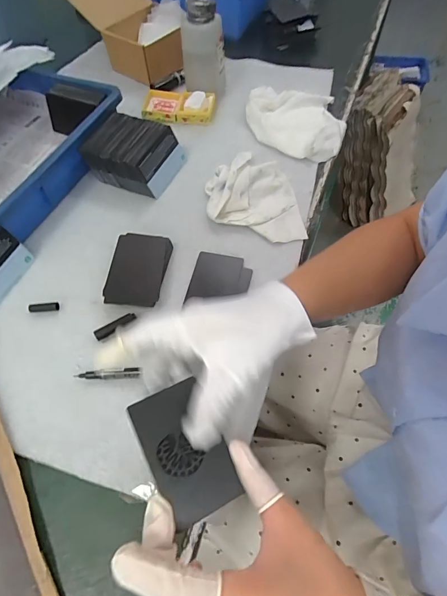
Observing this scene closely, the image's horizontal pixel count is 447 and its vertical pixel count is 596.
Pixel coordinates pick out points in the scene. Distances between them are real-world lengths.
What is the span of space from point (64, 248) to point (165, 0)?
0.48 meters

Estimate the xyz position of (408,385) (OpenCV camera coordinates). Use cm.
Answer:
(13.5, 6.3, 25.6)

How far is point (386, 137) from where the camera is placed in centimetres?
108.7

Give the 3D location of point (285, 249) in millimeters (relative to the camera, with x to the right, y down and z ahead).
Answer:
(74, -57, 417)

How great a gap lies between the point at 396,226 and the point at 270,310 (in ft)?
0.59

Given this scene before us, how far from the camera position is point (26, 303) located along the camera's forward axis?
389 mm

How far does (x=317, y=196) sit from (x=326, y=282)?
18.9 cm

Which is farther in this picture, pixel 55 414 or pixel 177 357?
pixel 55 414

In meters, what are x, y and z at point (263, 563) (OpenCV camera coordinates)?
(0.022, 0.146, 0.194)

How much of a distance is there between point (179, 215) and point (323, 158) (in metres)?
0.22

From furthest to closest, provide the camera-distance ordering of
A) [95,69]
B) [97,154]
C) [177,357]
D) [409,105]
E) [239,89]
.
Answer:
[409,105], [95,69], [239,89], [97,154], [177,357]

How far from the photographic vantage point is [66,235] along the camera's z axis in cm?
43.4

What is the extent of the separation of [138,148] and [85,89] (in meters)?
0.14

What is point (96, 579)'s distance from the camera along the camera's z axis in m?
0.28

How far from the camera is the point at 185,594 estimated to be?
17.8 centimetres

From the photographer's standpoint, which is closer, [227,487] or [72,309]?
[227,487]

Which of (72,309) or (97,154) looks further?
(97,154)

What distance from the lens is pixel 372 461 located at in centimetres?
38.1

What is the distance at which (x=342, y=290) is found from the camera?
1.052 ft

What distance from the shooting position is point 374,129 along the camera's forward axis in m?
1.10

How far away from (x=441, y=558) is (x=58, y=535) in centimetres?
28.0

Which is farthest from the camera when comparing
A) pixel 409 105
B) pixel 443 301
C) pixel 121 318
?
pixel 409 105

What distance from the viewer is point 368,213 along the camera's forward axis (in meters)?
1.33
